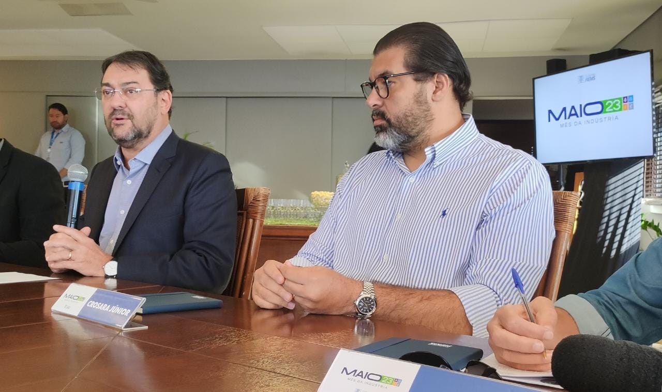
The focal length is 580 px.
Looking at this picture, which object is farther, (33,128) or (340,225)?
(33,128)

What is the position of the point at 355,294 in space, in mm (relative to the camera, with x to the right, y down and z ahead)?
(48, 193, 1128)

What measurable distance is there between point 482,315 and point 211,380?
79 centimetres

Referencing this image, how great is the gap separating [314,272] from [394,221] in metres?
0.49

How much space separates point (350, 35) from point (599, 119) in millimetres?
3629

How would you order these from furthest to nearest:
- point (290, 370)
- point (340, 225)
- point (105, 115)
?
point (105, 115) > point (340, 225) > point (290, 370)

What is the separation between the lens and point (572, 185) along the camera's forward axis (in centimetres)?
454

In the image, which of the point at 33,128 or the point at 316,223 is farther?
the point at 33,128

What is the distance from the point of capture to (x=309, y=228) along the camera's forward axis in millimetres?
3367

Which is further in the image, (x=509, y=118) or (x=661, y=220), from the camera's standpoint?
(x=509, y=118)

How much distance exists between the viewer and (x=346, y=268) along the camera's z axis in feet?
5.12

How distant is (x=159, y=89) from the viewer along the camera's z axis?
2.02m

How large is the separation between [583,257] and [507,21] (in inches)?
118

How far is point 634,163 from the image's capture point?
10.2 ft

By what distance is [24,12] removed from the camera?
575 centimetres

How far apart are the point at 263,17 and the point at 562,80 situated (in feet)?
10.8

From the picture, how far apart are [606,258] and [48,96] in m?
7.54

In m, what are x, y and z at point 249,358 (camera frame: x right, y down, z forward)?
(-0.09, 0.19, 0.67)

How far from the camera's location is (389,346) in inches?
27.3

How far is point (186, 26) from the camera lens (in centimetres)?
614

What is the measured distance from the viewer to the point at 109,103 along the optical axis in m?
1.97

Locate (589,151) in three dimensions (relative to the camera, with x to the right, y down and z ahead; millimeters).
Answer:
(1432, -246, 3207)

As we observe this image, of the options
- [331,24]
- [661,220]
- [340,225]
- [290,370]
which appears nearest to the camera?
[290,370]
